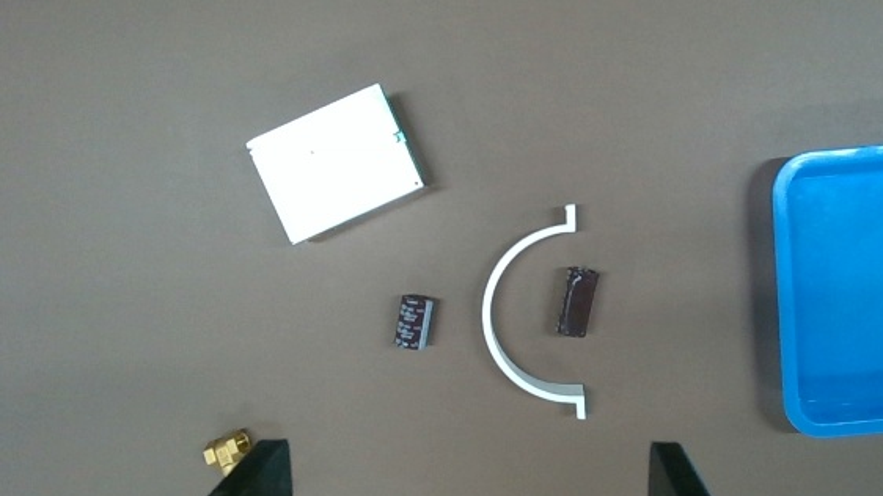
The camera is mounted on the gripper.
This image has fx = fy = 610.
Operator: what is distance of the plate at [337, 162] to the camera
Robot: Around 53.4 cm
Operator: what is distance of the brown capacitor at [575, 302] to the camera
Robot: Around 55.6 cm
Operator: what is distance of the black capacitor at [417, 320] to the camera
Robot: Around 55.7 cm
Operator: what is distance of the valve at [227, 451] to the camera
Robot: Around 57.6 cm
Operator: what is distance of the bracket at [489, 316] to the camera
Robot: Around 55.8 cm
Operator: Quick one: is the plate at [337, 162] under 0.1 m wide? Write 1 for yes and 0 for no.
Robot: 0
